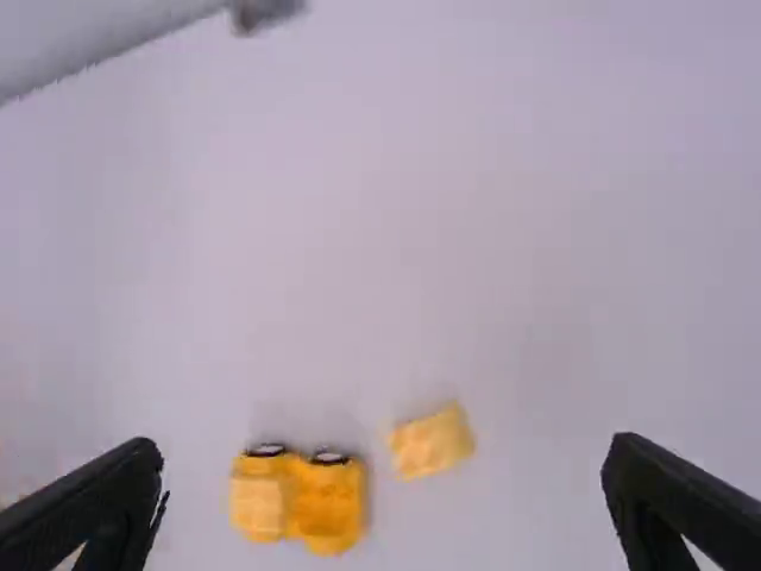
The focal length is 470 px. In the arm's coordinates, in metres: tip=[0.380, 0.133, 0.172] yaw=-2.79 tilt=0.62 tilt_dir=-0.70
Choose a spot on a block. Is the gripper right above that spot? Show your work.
Block: at (431, 440)
Spot straight below the gripper: (498, 368)
Offset right in the image ≈ -0.040 m
Offset up in the image ≈ -0.044 m
Image right, in the arm's axes = (cos(yaw), sin(yaw)) = (cos(-2.79), sin(-2.79)) = (-0.939, -0.344)
Image up, in the arm's axes = (-sin(yaw), cos(yaw)) = (0.344, -0.939)
Move = offset right × image right + offset up × image up = -0.040 × (-0.939, -0.344) + (-0.044) × (0.344, -0.939) = (0.022, 0.055) m
Goal = tip + move = (0.380, 0.133) + (0.022, 0.055) = (0.402, 0.188) m
Length of the move = √(0.022² + 0.055²) = 0.059 m
Lined up (within 0.02 m)? 0.059 ≥ 0.02, so no
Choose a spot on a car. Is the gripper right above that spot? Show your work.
Car: at (296, 494)
Spot straight below the gripper: (498, 368)
Offset right in the image ≈ -0.127 m
Offset up in the image ≈ -0.082 m
Image right, in the arm's axes = (cos(yaw), sin(yaw)) = (cos(-2.79), sin(-2.79)) = (-0.939, -0.344)
Image up, in the arm's axes = (-sin(yaw), cos(yaw)) = (0.344, -0.939)
Move = offset right × image right + offset up × image up = -0.127 × (-0.939, -0.344) + (-0.082) × (0.344, -0.939) = (0.091, 0.121) m
Goal = tip + move = (0.380, 0.133) + (0.091, 0.121) = (0.471, 0.254) m
Length of the move = √(0.091² + 0.121²) = 0.151 m
Lined up (within 0.02 m)? 0.151 ≥ 0.02, so no
